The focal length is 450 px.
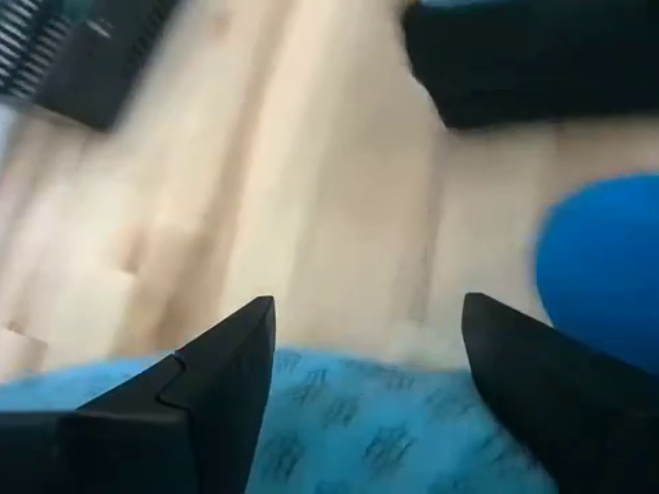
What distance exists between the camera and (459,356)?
146 mm

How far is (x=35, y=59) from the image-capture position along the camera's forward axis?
0.970 feet

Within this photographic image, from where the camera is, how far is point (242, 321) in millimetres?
90

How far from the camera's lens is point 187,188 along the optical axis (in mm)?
228

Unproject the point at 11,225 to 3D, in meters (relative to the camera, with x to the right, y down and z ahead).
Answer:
(-0.202, -0.014, 0.285)

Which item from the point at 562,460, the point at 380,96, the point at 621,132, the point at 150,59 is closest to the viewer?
the point at 562,460

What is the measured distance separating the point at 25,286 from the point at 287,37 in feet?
0.667

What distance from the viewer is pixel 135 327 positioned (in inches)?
8.33

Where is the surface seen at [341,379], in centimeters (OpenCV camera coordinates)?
(0.3, 3.9, 13.1)

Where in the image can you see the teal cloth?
(353, 426)

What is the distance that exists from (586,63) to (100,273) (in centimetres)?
23.1

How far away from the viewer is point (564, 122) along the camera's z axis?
0.508 feet

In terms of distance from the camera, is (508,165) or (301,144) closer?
(508,165)

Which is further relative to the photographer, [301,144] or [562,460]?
[301,144]

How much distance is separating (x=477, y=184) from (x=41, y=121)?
0.304 meters

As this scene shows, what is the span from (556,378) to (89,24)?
0.883 feet

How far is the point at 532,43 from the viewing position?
0.119m

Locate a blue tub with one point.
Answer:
(648, 294)

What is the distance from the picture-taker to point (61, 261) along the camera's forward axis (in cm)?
25.2
